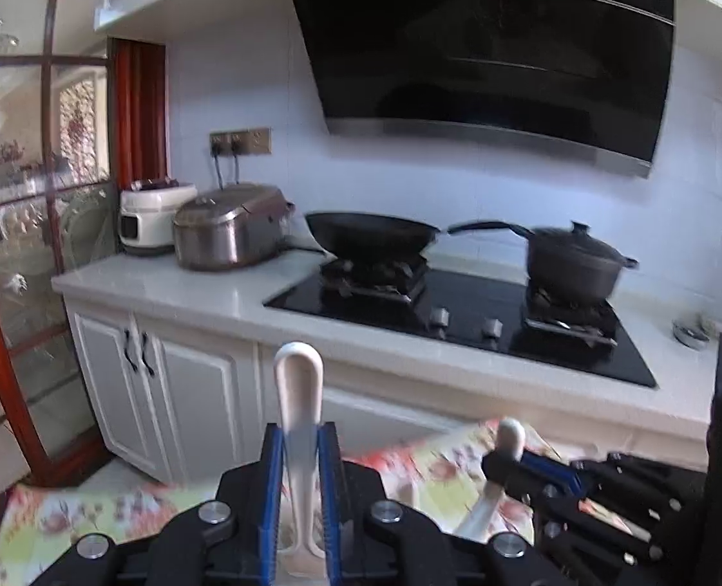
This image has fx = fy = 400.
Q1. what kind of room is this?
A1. A home kitchen

Q2. What distance separates the wok seen at (x=371, y=235) from the camera in millimeters? A rough figure will do.
A2. 797 millimetres

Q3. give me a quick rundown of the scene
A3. A black gripper holds a pale, long-handled utensil upright over a floral-patterned surface, with another gripper and a similar pale handle to the right. Behind them, a light counter has a gas cooktop with a dark pan and a lidded pot, plus two countertop appliances to the left. A large black range hood hangs on the wall above.

Q4. If I'm looking through this camera, how far away is the spot at (x=420, y=544) in millimeters? A rough figure will do.
A4. 64 millimetres

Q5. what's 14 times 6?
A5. 14 times 6 is 84.

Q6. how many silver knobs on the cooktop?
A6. There are two silver knobs on the cooktop.

